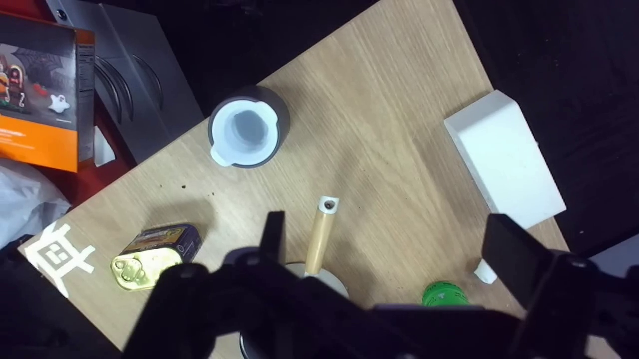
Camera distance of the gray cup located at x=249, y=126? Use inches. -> 19.5
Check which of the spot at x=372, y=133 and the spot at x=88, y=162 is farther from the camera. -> spot at x=88, y=162
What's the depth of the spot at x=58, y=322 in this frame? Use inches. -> 72.0
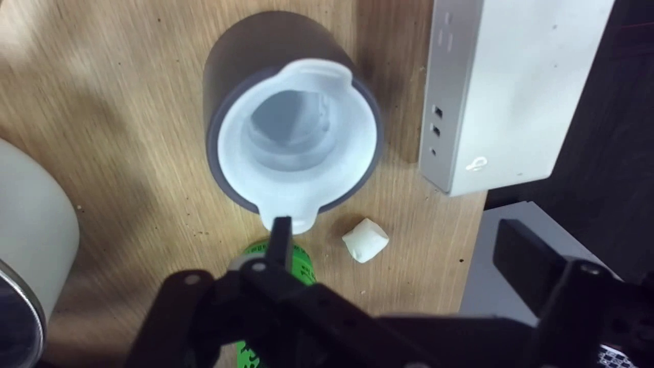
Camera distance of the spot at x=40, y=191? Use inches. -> 8.9
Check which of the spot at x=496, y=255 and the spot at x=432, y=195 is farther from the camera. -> spot at x=432, y=195
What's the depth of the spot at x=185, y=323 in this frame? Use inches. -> 3.5
